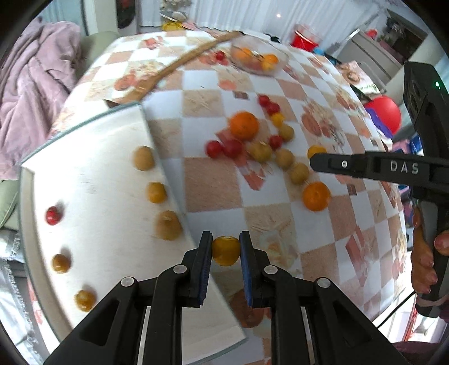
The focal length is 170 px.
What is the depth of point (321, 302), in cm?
5.2
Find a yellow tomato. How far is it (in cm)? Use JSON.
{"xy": [225, 247], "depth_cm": 11.3}
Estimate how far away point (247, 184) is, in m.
0.205
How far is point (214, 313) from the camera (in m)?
0.147
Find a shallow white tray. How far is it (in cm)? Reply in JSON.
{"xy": [84, 170], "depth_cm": 16.0}
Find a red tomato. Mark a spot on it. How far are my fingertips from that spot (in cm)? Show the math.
Where the fingertips would meet: pixel (225, 236), depth ~ 13.1 cm
Red tomato: pixel (214, 148), depth ~ 19.4 cm
Ahead = object depth - fingertip depth = 19.4 - 13.1 = 6.3 cm
Right of the fingertips ~ -1.4 cm
Down from the fingertips ~ -8.4 cm
Straight-line distance = sqrt(ahead**2 + right**2 + down**2) = sqrt(6.3**2 + (-1.4)**2 + (-8.4)**2) = 10.6 cm
